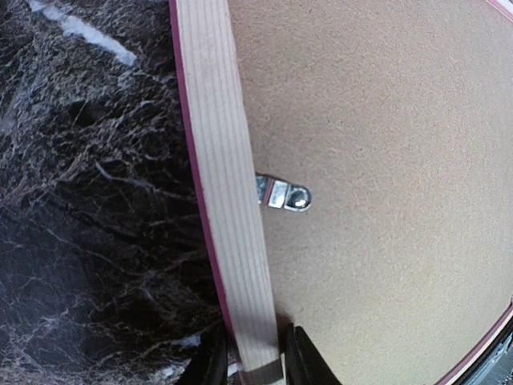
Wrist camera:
(1) lateral/vertical alignment correction for the small metal turn clip
(A) 1 centimetre right, 5 centimetres down
(B) 1 centimetre right, 5 centimetres up
Solution: B
(2) By how much should the gripper move forward to bring its tips level with the small metal turn clip?
(A) 4 centimetres
(B) 2 centimetres
Solution: B
